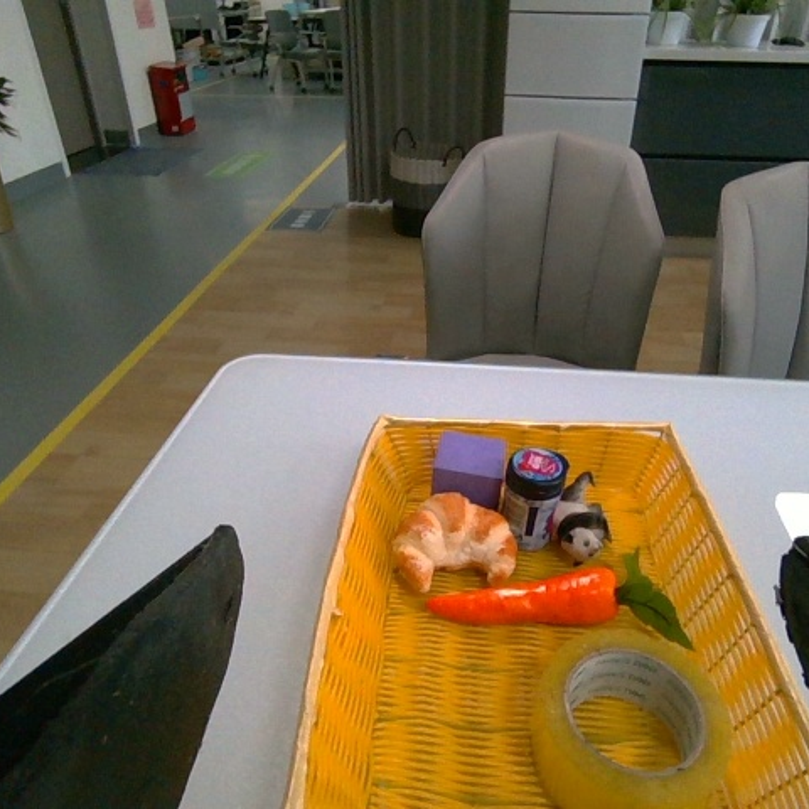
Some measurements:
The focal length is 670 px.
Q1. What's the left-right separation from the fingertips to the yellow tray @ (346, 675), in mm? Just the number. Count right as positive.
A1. -68

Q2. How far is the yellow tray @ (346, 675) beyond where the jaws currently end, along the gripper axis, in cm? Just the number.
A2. 19.6

